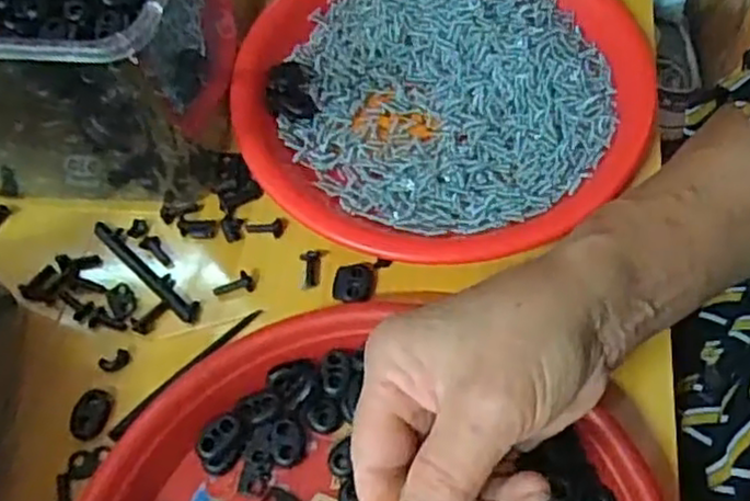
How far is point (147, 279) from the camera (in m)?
0.370
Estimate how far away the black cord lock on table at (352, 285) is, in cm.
37.2
